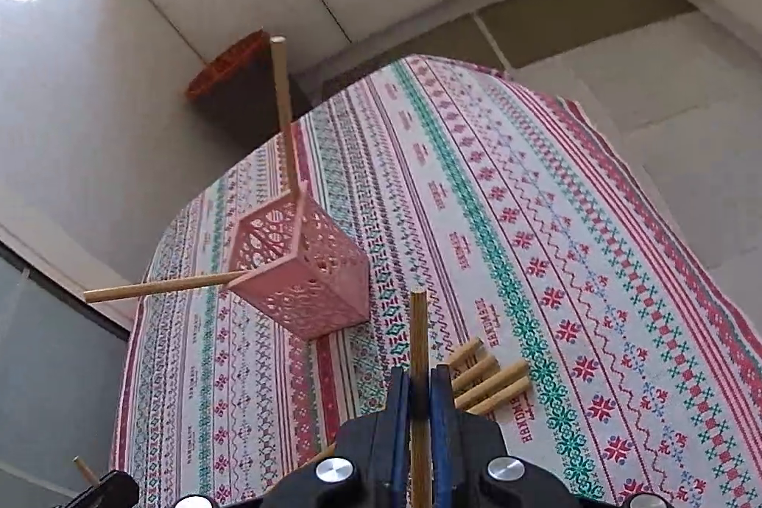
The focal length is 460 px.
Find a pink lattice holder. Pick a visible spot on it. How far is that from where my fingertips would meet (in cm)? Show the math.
Where the fingertips would meet: at (423, 395), depth ≈ 12.9 cm
Pink lattice holder: at (307, 280), depth ≈ 31.8 cm
Ahead = object depth - fingertip depth = 31.8 - 12.9 = 18.9 cm
Right of the fingertips ≈ -8.2 cm
Down from the fingertips ≈ -2.9 cm
Distance = √(ahead² + right² + down²) = √(18.9² + (-8.2)² + (-2.9)²) = 20.8 cm
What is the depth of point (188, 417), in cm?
40.3
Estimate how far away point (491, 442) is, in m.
0.091
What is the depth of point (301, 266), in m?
0.302
